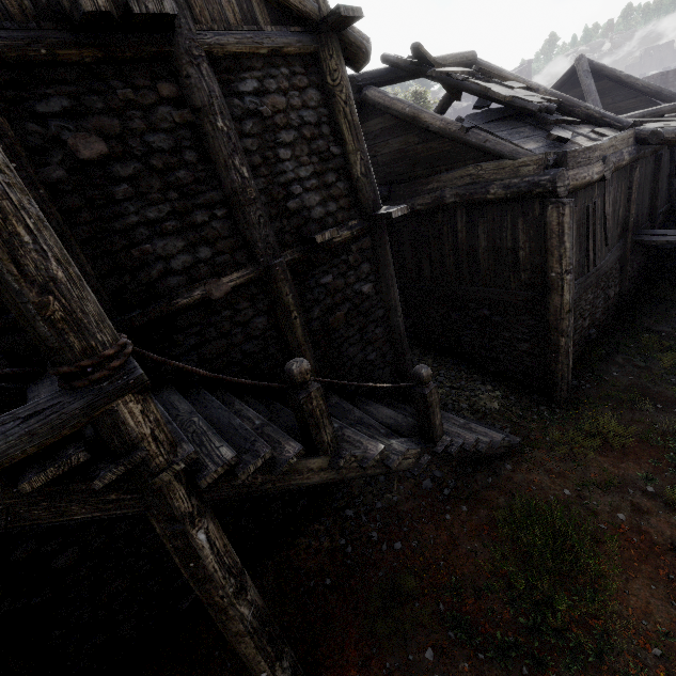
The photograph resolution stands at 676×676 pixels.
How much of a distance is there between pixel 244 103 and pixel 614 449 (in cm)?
913

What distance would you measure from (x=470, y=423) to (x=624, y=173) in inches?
321

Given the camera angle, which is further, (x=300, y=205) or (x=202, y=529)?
(x=300, y=205)

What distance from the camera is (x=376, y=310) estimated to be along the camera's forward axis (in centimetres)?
721

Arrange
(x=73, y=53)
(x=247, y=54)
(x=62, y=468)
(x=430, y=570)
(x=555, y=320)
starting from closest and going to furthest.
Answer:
(x=62, y=468)
(x=73, y=53)
(x=247, y=54)
(x=430, y=570)
(x=555, y=320)

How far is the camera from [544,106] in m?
8.04

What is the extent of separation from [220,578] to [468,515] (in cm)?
482

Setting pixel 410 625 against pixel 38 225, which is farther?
pixel 410 625

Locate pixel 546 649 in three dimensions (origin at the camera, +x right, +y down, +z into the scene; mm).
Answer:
(2746, 4112, 4533)

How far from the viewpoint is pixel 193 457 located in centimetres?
278

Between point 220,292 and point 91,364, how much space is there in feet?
9.05

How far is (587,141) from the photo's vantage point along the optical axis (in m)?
8.11

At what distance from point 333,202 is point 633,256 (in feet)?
35.2

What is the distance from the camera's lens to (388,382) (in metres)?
7.94

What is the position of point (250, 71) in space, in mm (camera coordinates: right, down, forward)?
(-1240, -3779, 4815)

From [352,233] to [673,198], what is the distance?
13.9m

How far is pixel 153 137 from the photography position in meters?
4.22

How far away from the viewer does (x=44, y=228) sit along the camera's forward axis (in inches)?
82.1

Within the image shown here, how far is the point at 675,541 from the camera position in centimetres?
530

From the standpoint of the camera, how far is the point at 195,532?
9.65ft

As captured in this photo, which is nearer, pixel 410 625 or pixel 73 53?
pixel 73 53

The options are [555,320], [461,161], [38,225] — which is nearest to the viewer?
[38,225]

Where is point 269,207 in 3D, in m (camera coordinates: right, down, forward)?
(-1.06, -2.01, 5.26)
